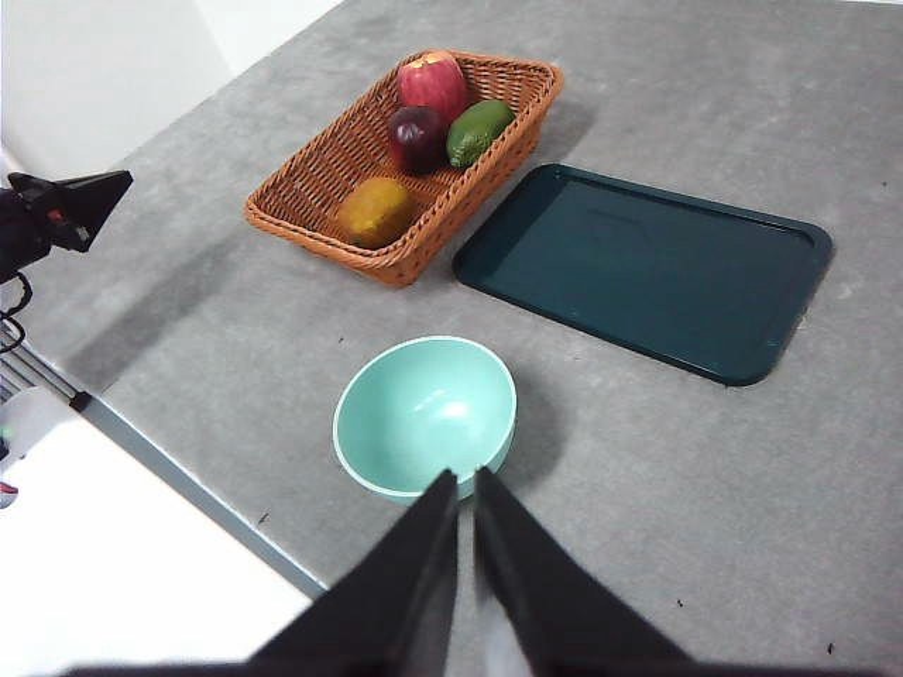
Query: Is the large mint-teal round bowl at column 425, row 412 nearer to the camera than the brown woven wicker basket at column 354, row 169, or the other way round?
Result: the large mint-teal round bowl
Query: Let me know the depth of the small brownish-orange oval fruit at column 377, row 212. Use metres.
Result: 0.547 metres
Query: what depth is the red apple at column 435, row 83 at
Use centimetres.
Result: 62.5 centimetres
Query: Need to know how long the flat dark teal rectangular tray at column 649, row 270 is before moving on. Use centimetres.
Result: 27.0 centimetres
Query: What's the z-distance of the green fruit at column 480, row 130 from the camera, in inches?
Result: 23.0 inches
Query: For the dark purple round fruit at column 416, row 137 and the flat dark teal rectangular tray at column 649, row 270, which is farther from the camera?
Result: the dark purple round fruit
